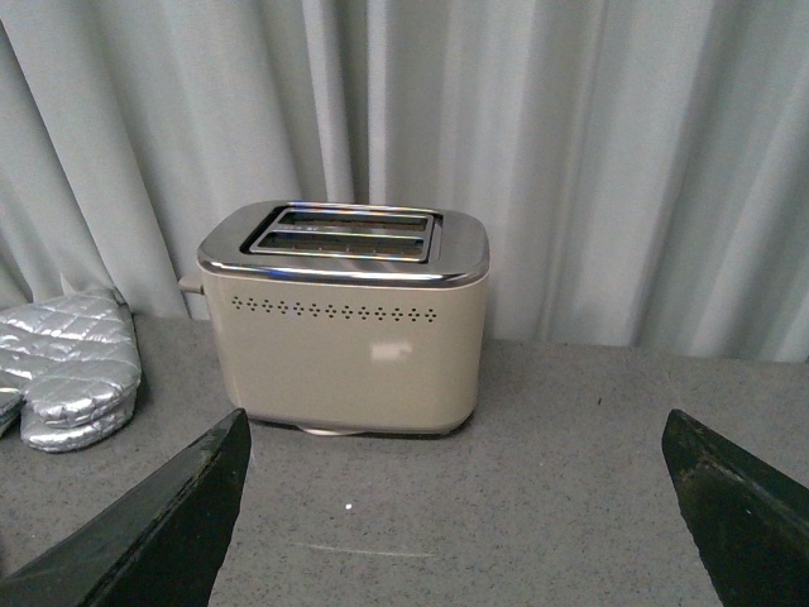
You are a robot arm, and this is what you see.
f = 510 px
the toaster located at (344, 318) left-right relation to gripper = left
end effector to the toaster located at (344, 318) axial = 27.3 cm
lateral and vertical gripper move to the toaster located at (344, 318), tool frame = left by 5.8 cm, then down by 14.0 cm
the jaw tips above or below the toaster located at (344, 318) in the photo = below
